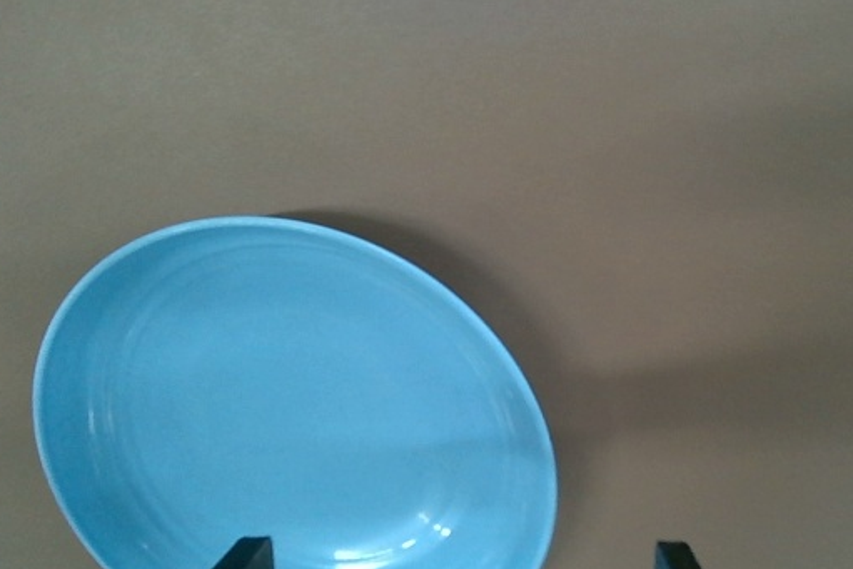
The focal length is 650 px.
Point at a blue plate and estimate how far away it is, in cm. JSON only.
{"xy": [294, 444], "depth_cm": 25.9}
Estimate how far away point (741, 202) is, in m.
0.215
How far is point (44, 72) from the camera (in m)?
0.222
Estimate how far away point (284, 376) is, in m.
0.249
